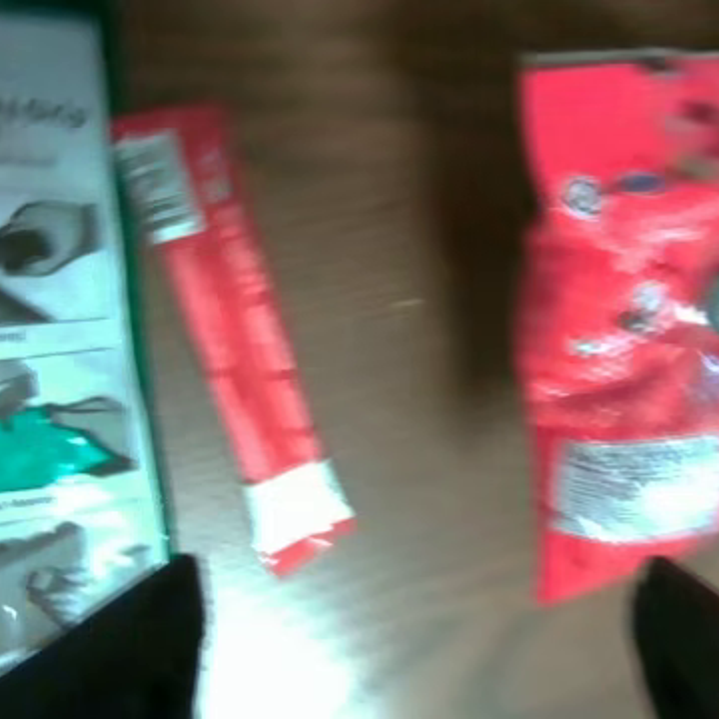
Suppose the arm on whichever side of the frame is closer handles the barcode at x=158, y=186. Is that the left-side arm?

Yes

If a grasp were aimed at the exact centre of this view, on which side of the gripper would the barcode be, left or right?

Left

